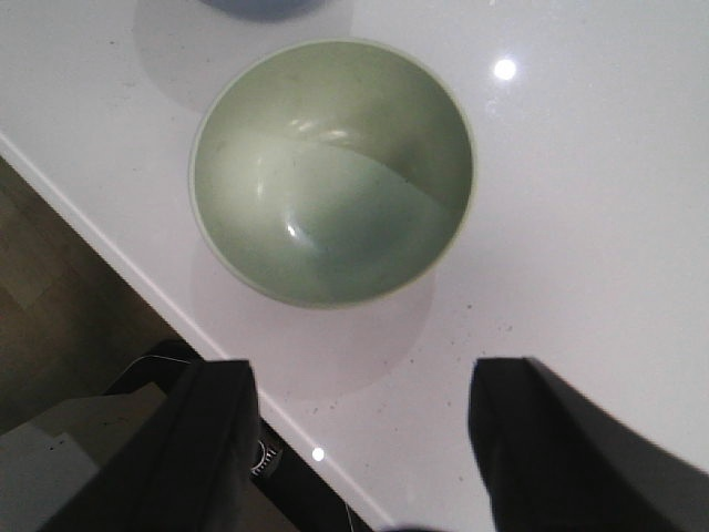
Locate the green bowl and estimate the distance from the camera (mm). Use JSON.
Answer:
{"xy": [332, 171], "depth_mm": 300}

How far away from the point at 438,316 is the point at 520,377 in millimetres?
193

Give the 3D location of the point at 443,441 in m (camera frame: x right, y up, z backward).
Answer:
(0.048, -0.097, -0.283)

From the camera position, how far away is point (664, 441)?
27.8 centimetres

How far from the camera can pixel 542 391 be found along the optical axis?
9.7 centimetres

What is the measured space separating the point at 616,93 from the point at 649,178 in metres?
0.054

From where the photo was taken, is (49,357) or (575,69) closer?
(575,69)

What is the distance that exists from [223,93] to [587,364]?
22.8cm

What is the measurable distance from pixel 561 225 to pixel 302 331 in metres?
0.154

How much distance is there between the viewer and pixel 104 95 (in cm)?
33.4

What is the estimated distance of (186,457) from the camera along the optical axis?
0.275 ft

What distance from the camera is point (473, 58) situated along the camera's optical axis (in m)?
0.327

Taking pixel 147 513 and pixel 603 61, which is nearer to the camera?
pixel 147 513

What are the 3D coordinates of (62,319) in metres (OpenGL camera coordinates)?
(-0.593, -0.137, -1.132)

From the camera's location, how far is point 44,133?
0.332 m

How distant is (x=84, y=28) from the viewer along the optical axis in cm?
34.4

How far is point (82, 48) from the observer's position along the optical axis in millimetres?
341

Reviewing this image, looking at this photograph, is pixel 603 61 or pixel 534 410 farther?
pixel 603 61
